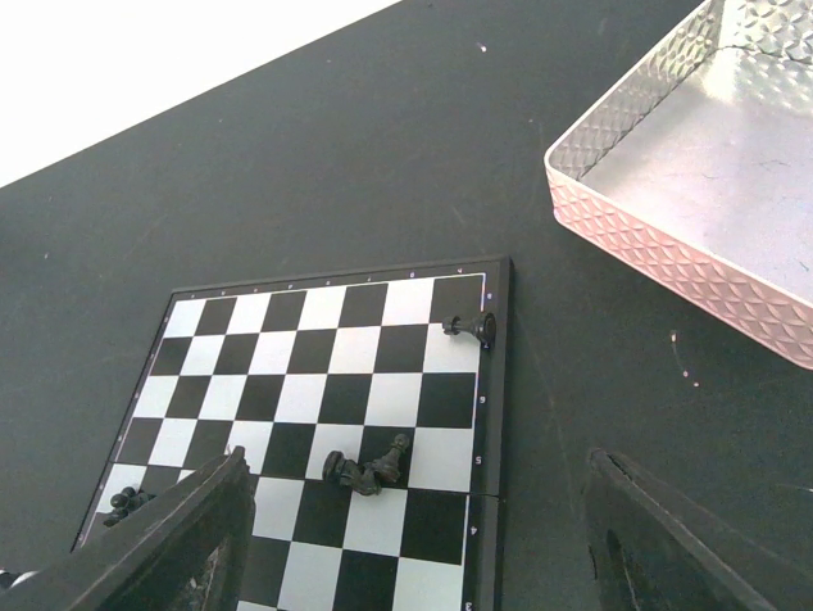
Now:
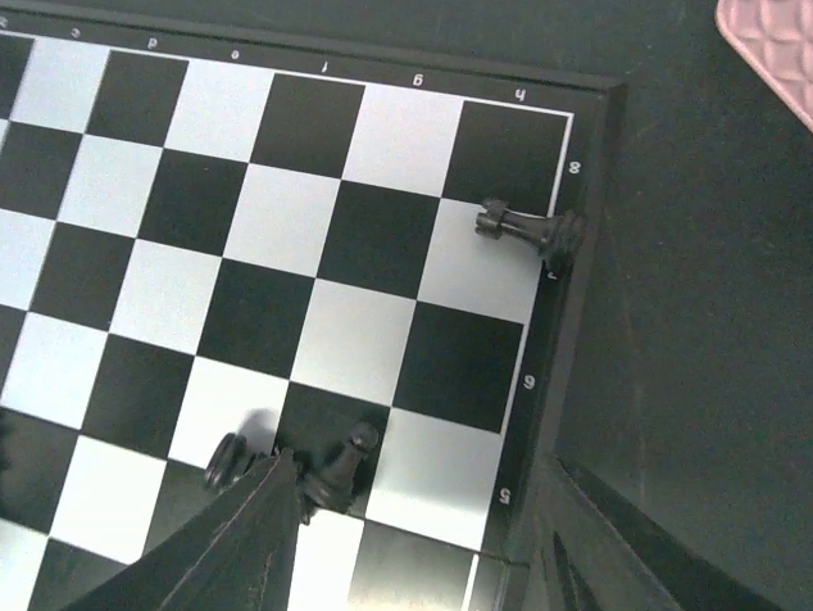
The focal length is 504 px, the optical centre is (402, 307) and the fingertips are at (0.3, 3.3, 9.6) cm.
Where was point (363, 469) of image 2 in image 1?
[403, 459]
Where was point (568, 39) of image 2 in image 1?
[486, 241]
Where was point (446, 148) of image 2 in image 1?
[428, 301]
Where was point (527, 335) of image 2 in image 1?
[478, 377]
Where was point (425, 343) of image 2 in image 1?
[428, 392]
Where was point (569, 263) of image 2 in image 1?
[486, 335]
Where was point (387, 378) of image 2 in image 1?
[412, 413]
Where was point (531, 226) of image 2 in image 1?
[466, 323]
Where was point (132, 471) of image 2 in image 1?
[287, 489]
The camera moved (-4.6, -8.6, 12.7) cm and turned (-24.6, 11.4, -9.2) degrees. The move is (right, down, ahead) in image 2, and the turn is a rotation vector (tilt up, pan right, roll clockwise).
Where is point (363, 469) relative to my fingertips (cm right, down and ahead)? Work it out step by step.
Same point in image 1: (403, 459)
Lens distortion: small
Corrected for the turn = (403, 459) rotated by (24.6, -11.4, 9.2) degrees = (295, 229)
Parallax in y = 229 - 469 = -240 px
Pixels from centre = 229 - 307 = -78 px
Depth = (focal length * move down - pixels from centre * move ahead) / parallax = (504 * (-8.6) - (-78) * 12.7) / (-240) = (-4334.4 - (-990.6)) / (-240) = -3343.8 / (-240) = 13.9 cm
Right of the camera = (x - centre x) * depth / focal length = (363 - 402) * 13.9 / 504 = -1.1 cm
Down from the camera = (y - centre y) * depth / focal length = (469 - 307) * 13.9 / 504 = 4.5 cm
Offset = (right, down, depth) - fingertips = (-1.1, 4.5, 13.9) - (0.3, 3.3, 9.6) = (-1.4, 1.2, 4.3) cm
Between the fingers? no
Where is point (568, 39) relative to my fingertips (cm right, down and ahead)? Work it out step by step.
Same point in image 1: (486, 241)
Lens distortion: small
Corrected for the turn = (486, 241) rotated by (24.6, -11.4, 9.2) degrees = (419, 4)
Parallax in x = 419 - 568 = -149 px
Pixels from centre = 419 - 402 = 17 px
Depth = (focal length * move right - pixels from centre * move ahead) / parallax = (504 * (-4.6) - 17 * 12.7) / (-149) = (-2318.4 - 215.9) / (-149) = -2534.3 / (-149) = 17.0 cm
Right of the camera = (x - centre x) * depth / focal length = (568 - 402) * 17.0 / 504 = 5.6 cm
Down from the camera = (y - centre y) * depth / focal length = (39 - 307) * 17.0 / 504 = -9.0 cm
Offset = (right, down, depth) - fingertips = (5.6, -9.0, 17.0) - (0.3, 3.3, 9.6) = (5.3, -12.3, 7.4) cm
Between the fingers? no
